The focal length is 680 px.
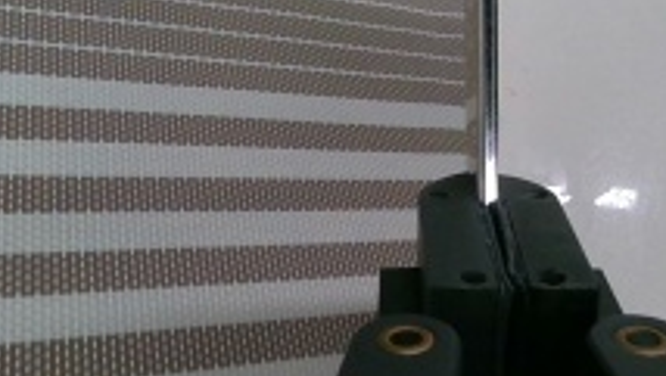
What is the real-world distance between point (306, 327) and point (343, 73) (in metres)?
0.100

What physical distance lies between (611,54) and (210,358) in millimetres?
122

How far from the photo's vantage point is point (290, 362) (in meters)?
0.181

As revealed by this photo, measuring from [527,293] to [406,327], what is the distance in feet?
0.052

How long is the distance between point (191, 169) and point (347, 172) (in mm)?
49

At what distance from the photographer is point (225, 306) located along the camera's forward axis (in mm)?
184

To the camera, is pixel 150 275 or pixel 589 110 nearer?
pixel 589 110

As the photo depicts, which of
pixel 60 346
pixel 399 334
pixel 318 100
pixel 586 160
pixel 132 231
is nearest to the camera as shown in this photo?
pixel 399 334

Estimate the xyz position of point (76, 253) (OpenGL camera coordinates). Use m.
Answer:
(-0.063, -0.016, -0.179)

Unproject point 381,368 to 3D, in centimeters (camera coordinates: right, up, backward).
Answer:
(0.5, -1.8, -6.5)

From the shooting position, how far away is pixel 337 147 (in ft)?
0.741

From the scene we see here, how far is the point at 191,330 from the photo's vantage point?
0.177 metres

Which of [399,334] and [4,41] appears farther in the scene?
[4,41]

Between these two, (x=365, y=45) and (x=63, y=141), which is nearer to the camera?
(x=63, y=141)

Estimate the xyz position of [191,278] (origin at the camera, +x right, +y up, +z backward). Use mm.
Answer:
(-37, -24, -185)

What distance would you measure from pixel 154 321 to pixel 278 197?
0.173 feet

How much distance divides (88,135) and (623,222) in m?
0.144

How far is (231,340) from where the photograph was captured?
179 mm

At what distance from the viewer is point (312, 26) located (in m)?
0.254

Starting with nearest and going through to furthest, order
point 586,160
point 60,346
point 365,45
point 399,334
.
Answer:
point 399,334 < point 586,160 < point 60,346 < point 365,45

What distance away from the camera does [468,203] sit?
0.315 feet

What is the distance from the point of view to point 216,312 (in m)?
0.182

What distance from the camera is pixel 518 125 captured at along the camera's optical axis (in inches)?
5.23
